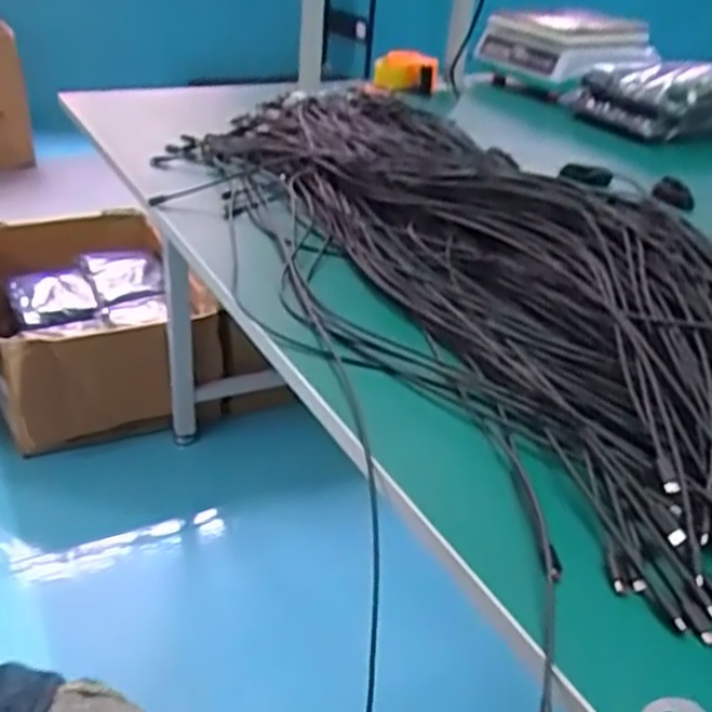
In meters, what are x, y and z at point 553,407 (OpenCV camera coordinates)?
(0.156, 0.042, 0.633)

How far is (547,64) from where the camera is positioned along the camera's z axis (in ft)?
5.696

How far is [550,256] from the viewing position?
82.0 cm

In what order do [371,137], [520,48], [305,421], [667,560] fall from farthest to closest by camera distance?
[305,421] → [520,48] → [371,137] → [667,560]

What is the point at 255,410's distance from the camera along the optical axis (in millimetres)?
1998

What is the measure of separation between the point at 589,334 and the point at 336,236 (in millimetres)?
321

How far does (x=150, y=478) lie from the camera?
2.002 meters

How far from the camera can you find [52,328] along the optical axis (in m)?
2.150

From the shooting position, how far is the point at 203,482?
2.008 meters

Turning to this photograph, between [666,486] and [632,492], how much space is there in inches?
0.83

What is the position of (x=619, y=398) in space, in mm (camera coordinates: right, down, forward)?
(209, 34, 641)

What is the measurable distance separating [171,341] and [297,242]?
1.027 metres

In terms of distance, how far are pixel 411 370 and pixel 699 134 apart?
118.0 centimetres

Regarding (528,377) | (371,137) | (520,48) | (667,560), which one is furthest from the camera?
(520,48)

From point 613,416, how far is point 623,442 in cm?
4.0

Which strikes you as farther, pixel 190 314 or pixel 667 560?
pixel 190 314

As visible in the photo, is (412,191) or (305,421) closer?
(412,191)

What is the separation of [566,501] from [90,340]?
1.469m

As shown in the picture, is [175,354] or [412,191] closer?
[412,191]

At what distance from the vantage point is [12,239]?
2.603m

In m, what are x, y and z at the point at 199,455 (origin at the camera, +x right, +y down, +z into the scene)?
(-0.399, 0.253, 1.989)

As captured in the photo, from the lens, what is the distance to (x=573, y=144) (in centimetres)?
157.4

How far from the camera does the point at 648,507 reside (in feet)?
1.721
